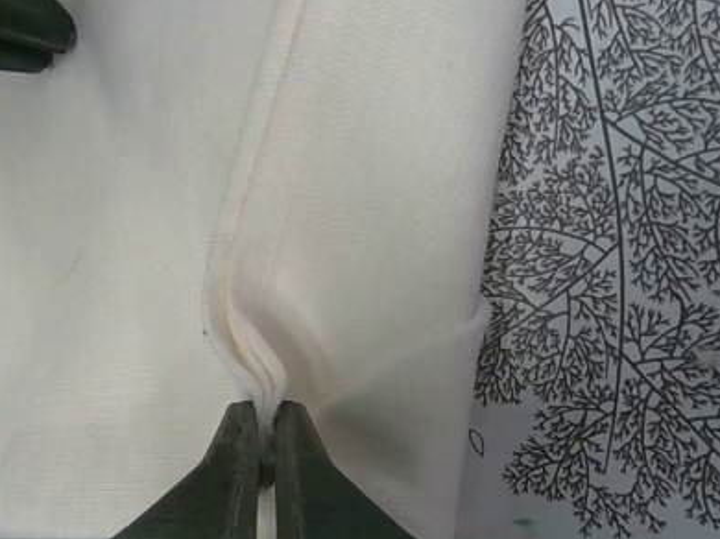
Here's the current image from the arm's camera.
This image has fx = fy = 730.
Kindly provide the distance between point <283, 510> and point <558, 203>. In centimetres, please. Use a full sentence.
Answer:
Measured point to point, point <283, 510> and point <558, 203> are 8.3 cm apart.
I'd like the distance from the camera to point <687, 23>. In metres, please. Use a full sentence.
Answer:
Along the camera's viewing axis, point <687, 23> is 0.133 m out.
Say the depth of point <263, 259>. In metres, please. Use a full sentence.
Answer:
The distance between the lens and point <263, 259> is 0.163 m.
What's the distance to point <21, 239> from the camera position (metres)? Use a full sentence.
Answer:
Along the camera's viewing axis, point <21, 239> is 0.205 m out.
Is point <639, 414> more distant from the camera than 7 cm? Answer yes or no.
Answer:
Yes.
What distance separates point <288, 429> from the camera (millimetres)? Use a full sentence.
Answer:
From the lens, point <288, 429> is about 122 mm away.
